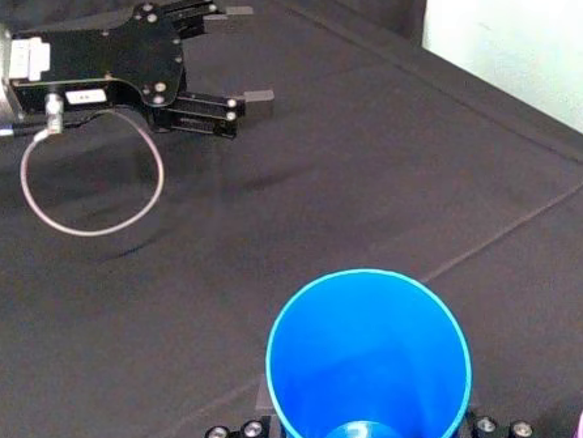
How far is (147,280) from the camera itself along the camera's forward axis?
0.35 m

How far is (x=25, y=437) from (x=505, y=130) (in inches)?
16.91

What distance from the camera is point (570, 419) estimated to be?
26.0cm

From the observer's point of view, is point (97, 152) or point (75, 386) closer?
point (75, 386)

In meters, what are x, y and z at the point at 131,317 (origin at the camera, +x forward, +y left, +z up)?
(0.331, 0.100, -0.062)

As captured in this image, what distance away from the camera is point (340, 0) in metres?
0.83

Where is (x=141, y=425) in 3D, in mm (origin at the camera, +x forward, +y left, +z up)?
(277, 79, -110)

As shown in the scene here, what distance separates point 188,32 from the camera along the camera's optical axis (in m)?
0.36

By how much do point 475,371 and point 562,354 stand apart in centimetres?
5.5

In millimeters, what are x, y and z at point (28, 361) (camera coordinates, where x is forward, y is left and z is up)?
(312, 154, -84)

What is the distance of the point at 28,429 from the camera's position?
0.921 feet

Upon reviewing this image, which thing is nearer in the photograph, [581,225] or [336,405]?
[336,405]

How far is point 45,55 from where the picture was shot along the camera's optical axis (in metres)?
0.31

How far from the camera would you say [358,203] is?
0.40 meters

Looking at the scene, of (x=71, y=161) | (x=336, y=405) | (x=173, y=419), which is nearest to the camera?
(x=336, y=405)

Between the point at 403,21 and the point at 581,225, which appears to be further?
the point at 403,21

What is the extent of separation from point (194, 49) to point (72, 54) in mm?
319

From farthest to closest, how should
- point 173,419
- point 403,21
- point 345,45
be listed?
point 403,21
point 345,45
point 173,419

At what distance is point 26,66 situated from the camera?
1.007 ft

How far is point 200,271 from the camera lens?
1.168ft

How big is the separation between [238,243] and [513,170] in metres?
0.23

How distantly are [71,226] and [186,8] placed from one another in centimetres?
18.0

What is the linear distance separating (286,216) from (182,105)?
120 mm
